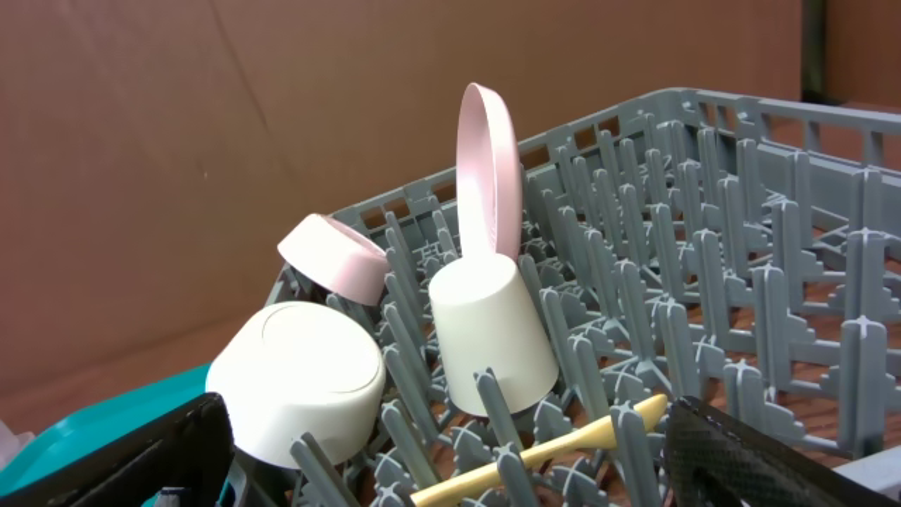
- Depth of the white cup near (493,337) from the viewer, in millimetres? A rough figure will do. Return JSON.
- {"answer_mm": 270}
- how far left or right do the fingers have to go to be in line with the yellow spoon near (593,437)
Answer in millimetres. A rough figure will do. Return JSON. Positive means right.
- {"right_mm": 79}
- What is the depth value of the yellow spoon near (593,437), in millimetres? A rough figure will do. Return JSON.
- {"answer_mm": 247}
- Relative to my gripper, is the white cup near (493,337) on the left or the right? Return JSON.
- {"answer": "right"}
